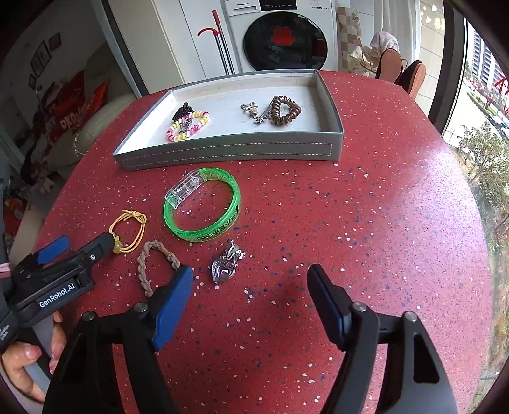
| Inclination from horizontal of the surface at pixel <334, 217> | 0 deg |
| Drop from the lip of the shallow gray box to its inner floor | 3.1 cm |
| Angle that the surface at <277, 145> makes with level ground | 88 deg |
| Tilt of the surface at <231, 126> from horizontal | 0 deg |
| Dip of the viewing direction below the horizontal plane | 55 deg |
